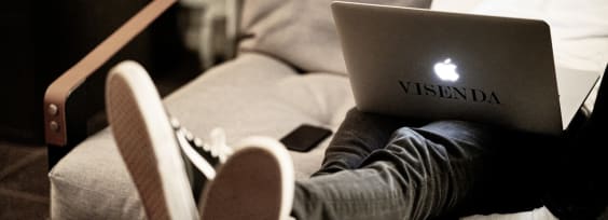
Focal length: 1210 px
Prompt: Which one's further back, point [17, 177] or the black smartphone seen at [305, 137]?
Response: Point [17, 177].

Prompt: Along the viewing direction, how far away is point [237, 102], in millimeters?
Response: 2673 millimeters.

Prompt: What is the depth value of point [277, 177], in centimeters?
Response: 182.4 centimeters.

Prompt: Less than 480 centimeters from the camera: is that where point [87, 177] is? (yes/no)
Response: Yes.

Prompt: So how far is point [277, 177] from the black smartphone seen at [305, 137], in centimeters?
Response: 71.9 centimeters.

